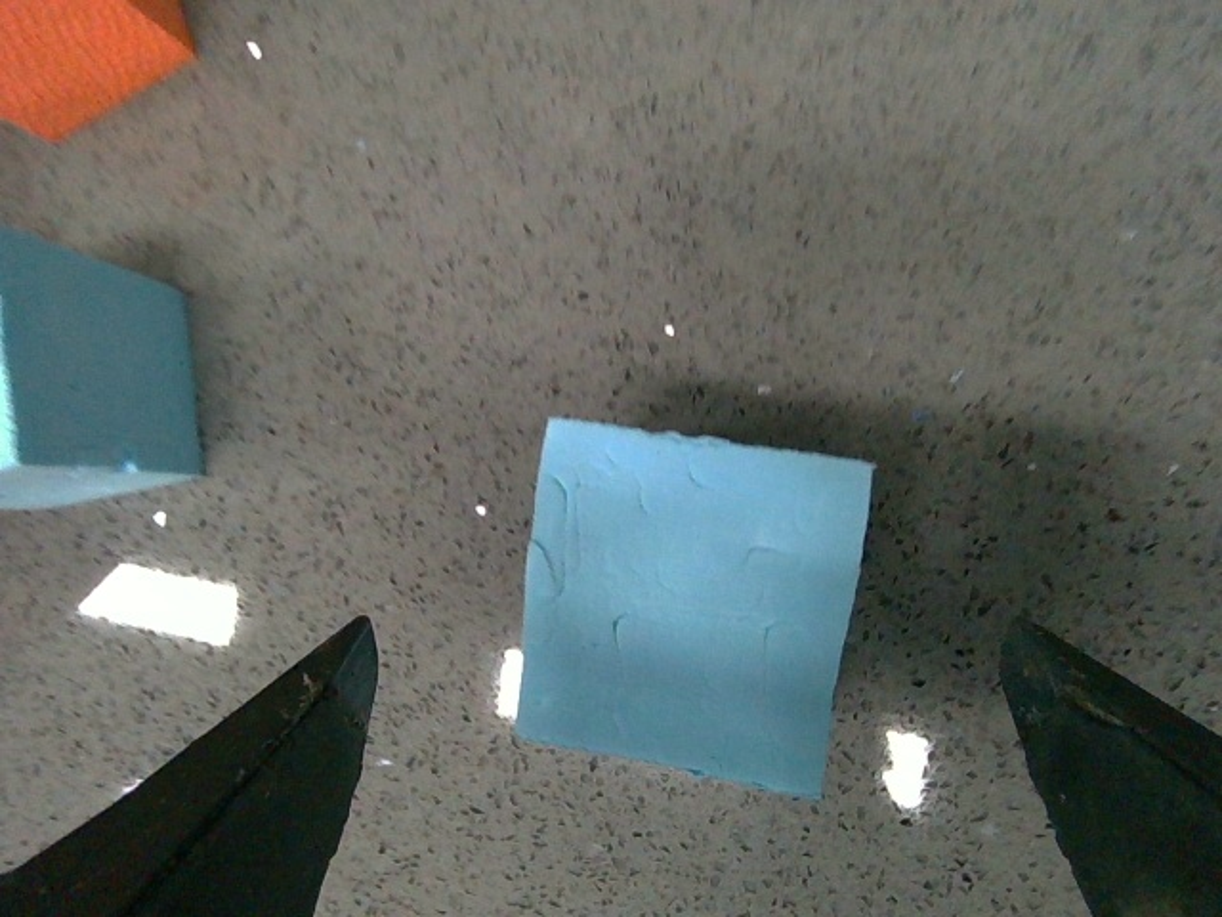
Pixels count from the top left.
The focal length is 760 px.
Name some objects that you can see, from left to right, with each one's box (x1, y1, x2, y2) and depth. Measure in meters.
- orange block: [0, 0, 195, 141], 0.222 m
- light blue cube: [0, 227, 202, 510], 0.196 m
- light blue cube: [516, 420, 873, 799], 0.135 m

